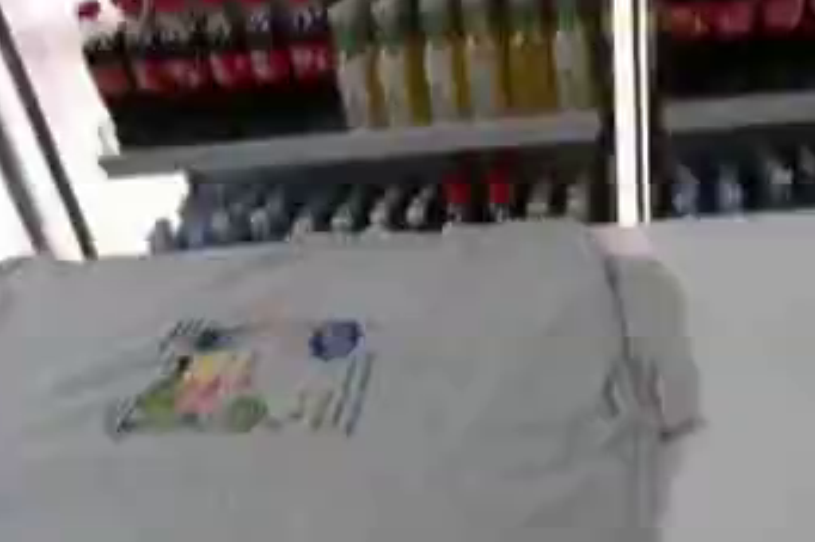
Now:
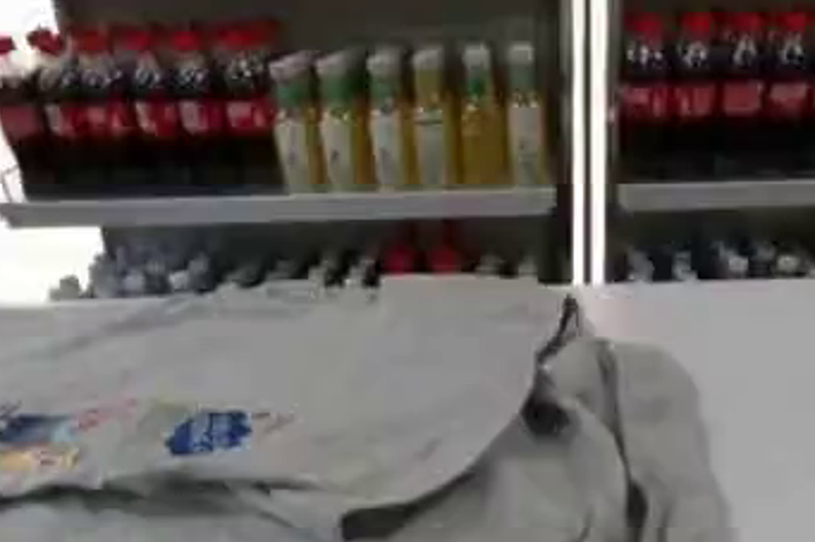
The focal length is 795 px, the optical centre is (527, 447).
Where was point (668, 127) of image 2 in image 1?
[708, 45]
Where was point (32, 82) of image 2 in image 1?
[118, 40]
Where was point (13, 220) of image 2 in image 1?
[110, 171]
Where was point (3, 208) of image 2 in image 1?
[102, 161]
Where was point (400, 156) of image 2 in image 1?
[452, 90]
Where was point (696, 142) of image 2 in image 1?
[737, 57]
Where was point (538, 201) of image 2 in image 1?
[585, 127]
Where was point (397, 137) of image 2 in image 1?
[449, 71]
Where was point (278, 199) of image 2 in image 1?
[342, 138]
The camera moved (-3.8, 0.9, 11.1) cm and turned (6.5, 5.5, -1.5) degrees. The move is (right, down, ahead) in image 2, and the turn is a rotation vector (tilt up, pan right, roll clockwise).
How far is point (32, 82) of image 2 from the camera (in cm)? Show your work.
Match in image 1: (118, 40)
Lens distortion: small
Without the rotation = (118, 40) rotated by (-6.5, -5.5, 1.5) degrees = (51, 118)
Shift in y = 118 - 82 = 36 px
Pixels from centre = 118 - 447 = -329 px
Depth = (focal length * move down - pixels from centre * move ahead) / shift = (795 * 0.9 - (-329) * 11.1) / 36 = (715.5 - (-3651.9)) / 36 = 4367.4 / 36 = 121.3 cm
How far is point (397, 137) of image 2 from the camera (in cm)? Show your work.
Match in image 1: (449, 71)
Lens distortion: small
Without the rotation = (449, 71) rotated by (-6.5, -5.5, 1.5) degrees = (385, 169)
Shift in y = 169 - 137 = 32 px
Pixels from centre = 169 - 447 = -278 px
Depth = (focal length * move down - pixels from centre * move ahead) / shift = (795 * 0.9 - (-278) * 11.1) / 32 = (715.5 - (-3085.8)) / 32 = 3801.3 / 32 = 118.8 cm
